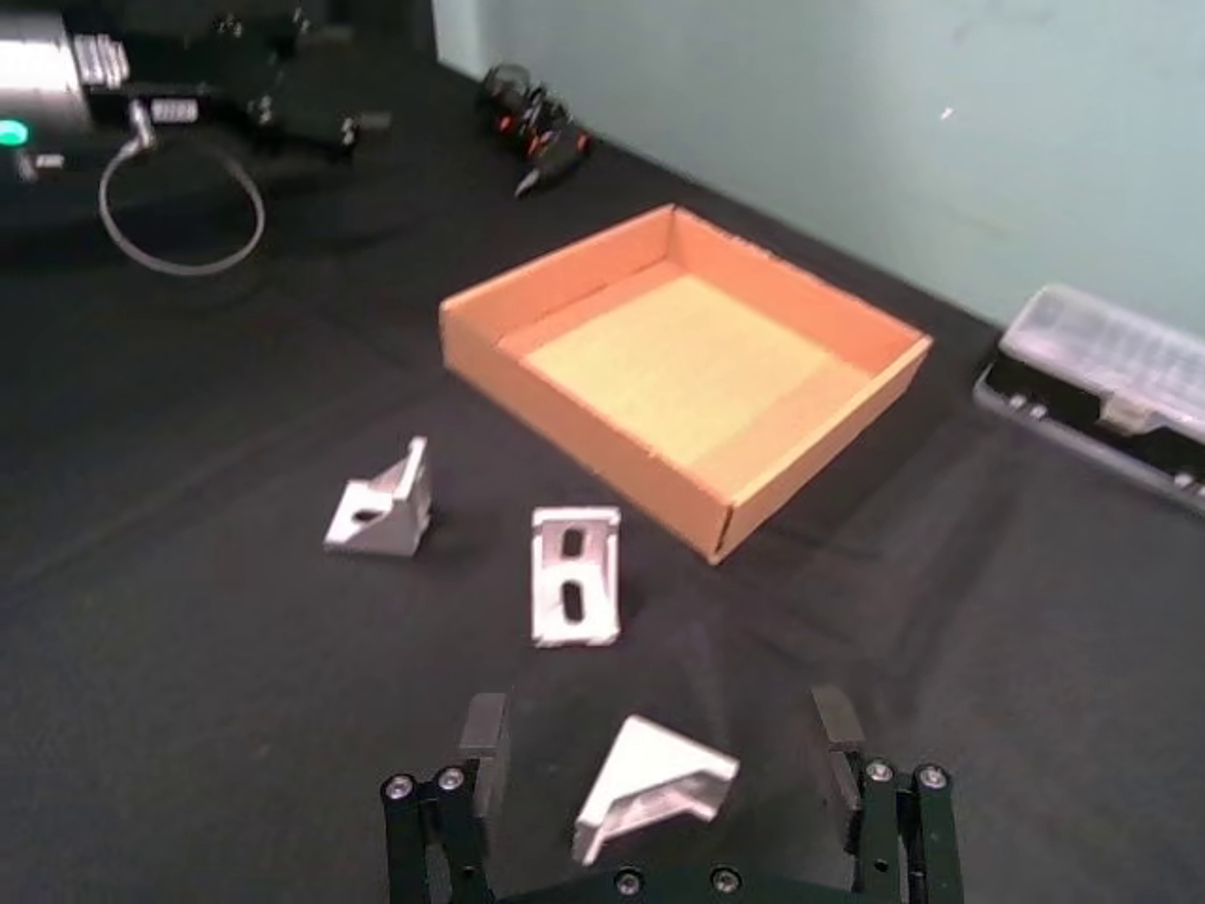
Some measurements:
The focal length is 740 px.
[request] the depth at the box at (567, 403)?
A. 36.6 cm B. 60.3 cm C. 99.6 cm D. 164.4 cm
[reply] A
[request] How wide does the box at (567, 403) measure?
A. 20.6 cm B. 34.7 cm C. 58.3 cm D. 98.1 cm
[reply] A
